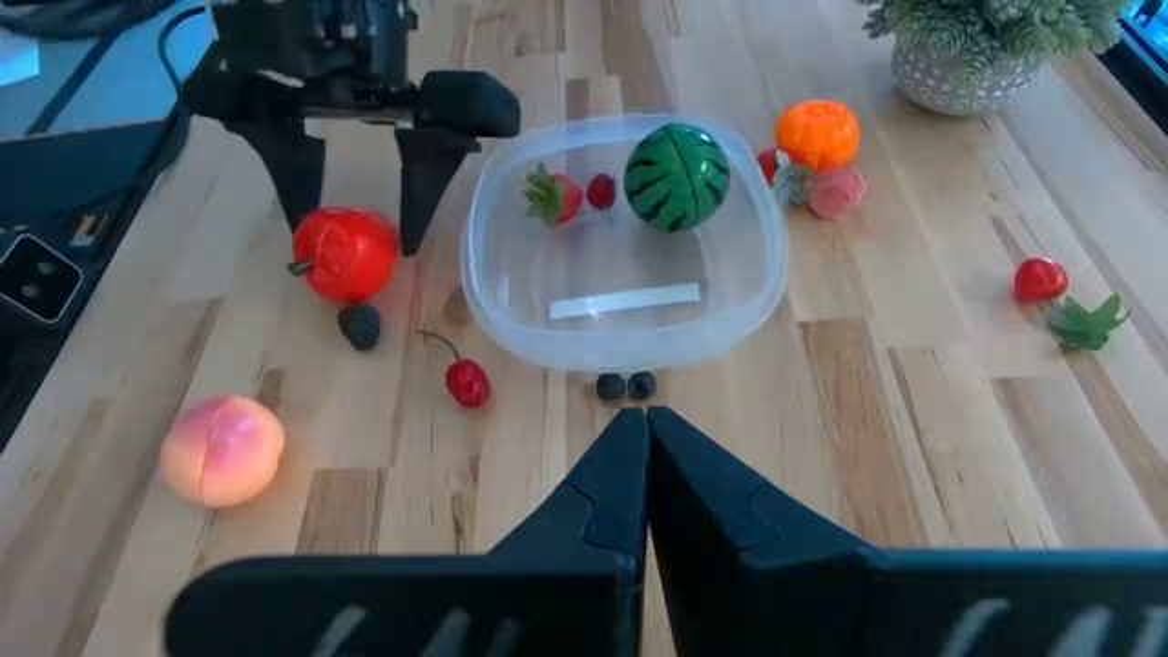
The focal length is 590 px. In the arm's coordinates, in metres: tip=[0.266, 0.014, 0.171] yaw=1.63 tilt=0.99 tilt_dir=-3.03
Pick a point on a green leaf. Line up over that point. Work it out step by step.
Green leaf: at (1086, 325)
Where the gripper would land: (655, 620)
Error right in the image ≈ 0.240 m
Error up in the image ≈ 0.140 m
Image right, in the arm's axes = (cos(yaw), sin(yaw)) = (cos(1.63), sin(1.63)) = (-0.059, 0.998)
Image up, in the arm's axes = (-sin(yaw), cos(yaw)) = (-0.998, -0.059)
Move = error right * image right + error up * image up = 0.240 * (-0.059, 0.998) + 0.140 * (-0.998, -0.059) = (-0.154, 0.231) m
Target = tip + move = (0.266, 0.014) + (-0.154, 0.231) = (0.112, 0.245) m
Distance to move = sqrt((-0.154)^2 + 0.231^2) = 0.278 m
Lined up already (within 0.02 m)? 0.278 >= 0.02, so no
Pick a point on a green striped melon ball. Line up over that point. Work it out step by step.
Green striped melon ball: at (679, 177)
Where the gripper would land: (655, 620)
Error right in the image ≈ 0.026 m
Error up in the image ≈ 0.216 m
Image right, in the arm's axes = (cos(yaw), sin(yaw)) = (cos(1.63), sin(1.63)) = (-0.059, 0.998)
Image up, in the arm's axes = (-sin(yaw), cos(yaw)) = (-0.998, -0.059)
Move = error right * image right + error up * image up = 0.026 * (-0.059, 0.998) + 0.216 * (-0.998, -0.059) = (-0.217, 0.013) m
Target = tip + move = (0.266, 0.014) + (-0.217, 0.013) = (0.049, 0.027) m
Distance to move = sqrt((-0.217)^2 + 0.013^2) = 0.217 m
Lined up already (within 0.02 m)? 0.217 >= 0.02, so no
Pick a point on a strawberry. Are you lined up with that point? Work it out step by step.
Strawberry: at (546, 192)
Where the gripper would land: (655, 620)
Error right in the image ≈ -0.056 m
Error up in the image ≈ 0.246 m
Image right, in the arm's axes = (cos(yaw), sin(yaw)) = (cos(1.63), sin(1.63)) = (-0.059, 0.998)
Image up, in the arm's axes = (-sin(yaw), cos(yaw)) = (-0.998, -0.059)
Move = error right * image right + error up * image up = -0.056 * (-0.059, 0.998) + 0.246 * (-0.998, -0.059) = (-0.242, -0.070) m
Target = tip + move = (0.266, 0.014) + (-0.242, -0.070) = (0.024, -0.056) m
Distance to move = sqrt((-0.242)^2 + (-0.070)^2) = 0.252 m
Lined up (within 0.02 m)? 0.252 >= 0.02, so no
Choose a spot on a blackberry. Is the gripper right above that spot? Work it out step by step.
Blackberry: at (362, 327)
Where the gripper would land: (655, 620)
Error right in the image ≈ -0.160 m
Error up in the image ≈ 0.153 m
Image right, in the arm's axes = (cos(yaw), sin(yaw)) = (cos(1.63), sin(1.63)) = (-0.059, 0.998)
Image up, in the arm's axes = (-sin(yaw), cos(yaw)) = (-0.998, -0.059)
Move = error right * image right + error up * image up = -0.160 * (-0.059, 0.998) + 0.153 * (-0.998, -0.059) = (-0.143, -0.169) m
Target = tip + move = (0.266, 0.014) + (-0.143, -0.169) = (0.123, -0.155) m
Distance to move = sqrt((-0.143)^2 + (-0.169)^2) = 0.221 m
Lined up (within 0.02 m)? 0.221 >= 0.02, so no
